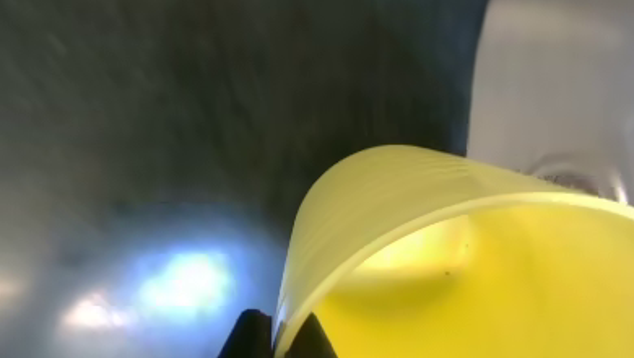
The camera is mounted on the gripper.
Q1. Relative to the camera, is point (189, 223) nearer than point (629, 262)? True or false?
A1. false

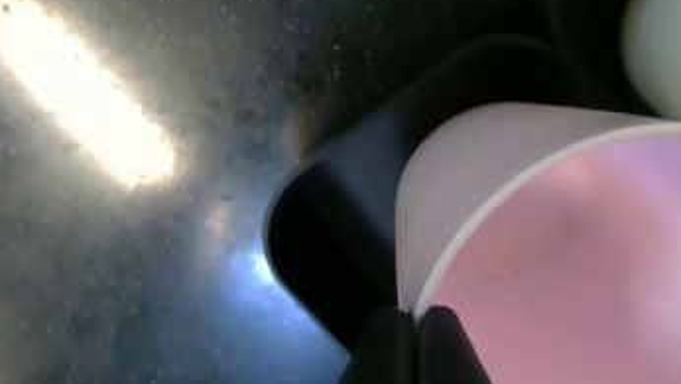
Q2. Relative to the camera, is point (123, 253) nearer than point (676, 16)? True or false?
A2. false

